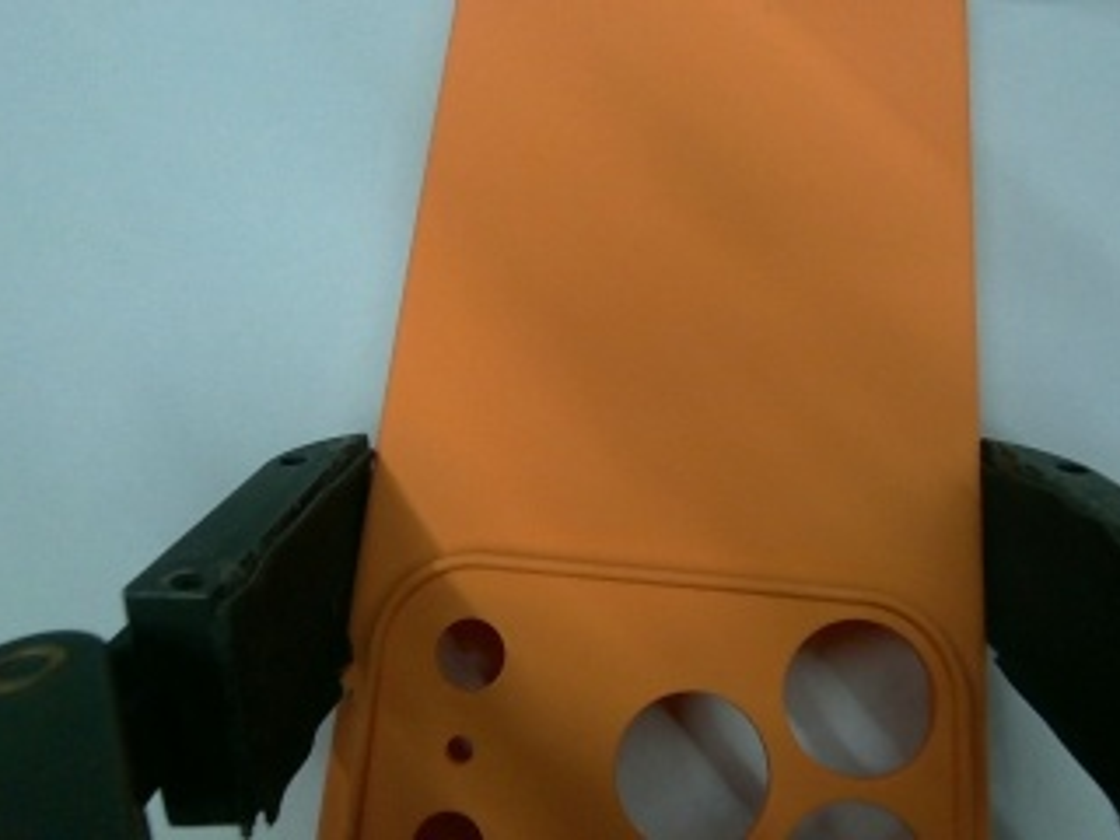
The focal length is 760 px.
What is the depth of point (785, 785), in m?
0.073
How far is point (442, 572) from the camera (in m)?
0.079
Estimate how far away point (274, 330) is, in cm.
11.1
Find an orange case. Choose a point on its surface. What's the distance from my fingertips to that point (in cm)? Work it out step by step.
Where the fingertips would meet: at (650, 464), depth ≈ 11.2 cm
Orange case: at (677, 498), depth ≈ 8.1 cm
Ahead = object depth − fingertip depth = 8.1 − 11.2 = -3.1 cm
Right of the fingertips ≈ 0.0 cm
Down from the fingertips ≈ 0.2 cm
Distance = √(ahead² + right² + down²) = √((-3.1)² + 0.0² + 0.2²) = 3.1 cm
